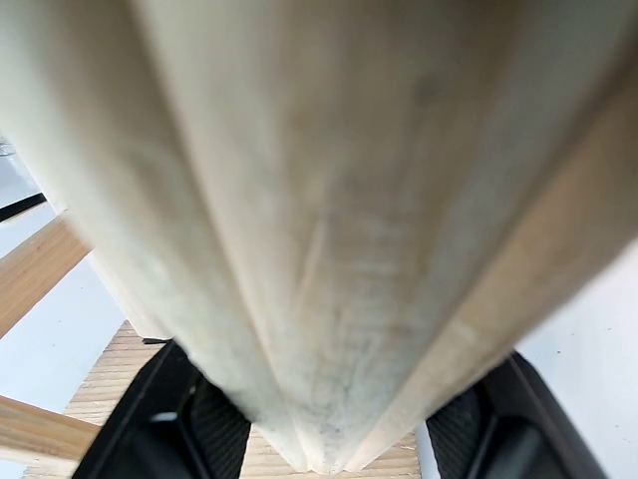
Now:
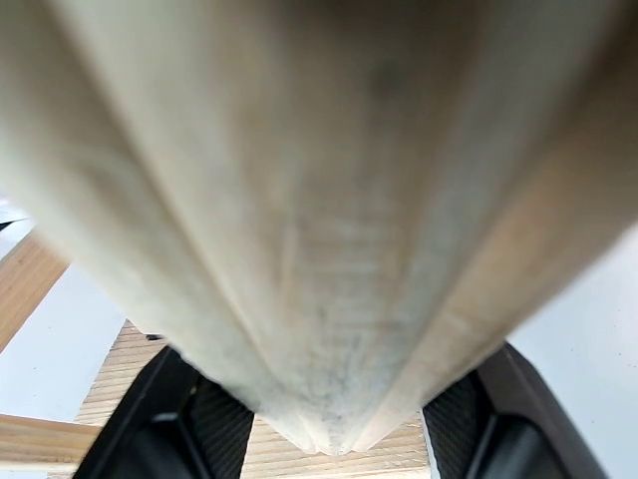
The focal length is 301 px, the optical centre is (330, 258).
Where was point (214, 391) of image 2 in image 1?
on the gripper
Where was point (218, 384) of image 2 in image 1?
on the gripper
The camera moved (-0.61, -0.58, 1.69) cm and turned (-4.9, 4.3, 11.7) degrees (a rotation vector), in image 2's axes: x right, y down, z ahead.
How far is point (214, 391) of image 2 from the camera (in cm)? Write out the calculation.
Match in image 1: it moves with the camera, so can't triangulate
Estimated depth ≈ 6.0 cm
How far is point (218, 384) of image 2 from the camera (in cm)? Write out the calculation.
Match in image 1: it moves with the camera, so can't triangulate
Estimated depth ≈ 6.2 cm
